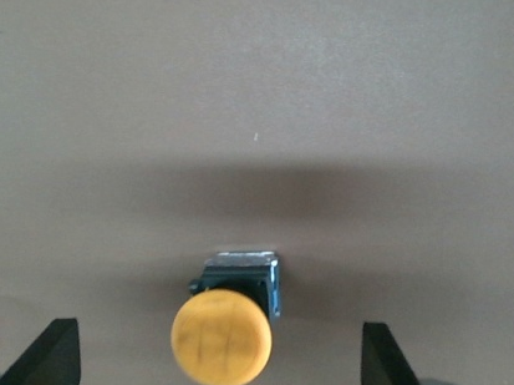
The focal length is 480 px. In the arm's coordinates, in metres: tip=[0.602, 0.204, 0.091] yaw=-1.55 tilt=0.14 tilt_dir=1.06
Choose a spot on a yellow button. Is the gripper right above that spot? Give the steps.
Yellow button: at (222, 340)
Spot straight below the gripper: (235, 311)
Error right in the image ~ -0.005 m
Error up in the image ~ -0.011 m
Image right, in the arm's axes = (cos(yaw), sin(yaw)) = (cos(-1.55), sin(-1.55)) = (0.021, -1.000)
Image up, in the arm's axes = (-sin(yaw), cos(yaw)) = (1.000, 0.021)
Move = error right * image right + error up * image up = -0.005 * (0.021, -1.000) + (-0.011) * (1.000, 0.021) = (-0.011, 0.005) m
Target = tip + move = (0.602, 0.204) + (-0.011, 0.005) = (0.591, 0.209) m
Length of the move = sqrt((-0.011)**2 + 0.005**2) = 0.012 m
Lined up (within 0.02 m)? 0.012 < 0.02, so yes
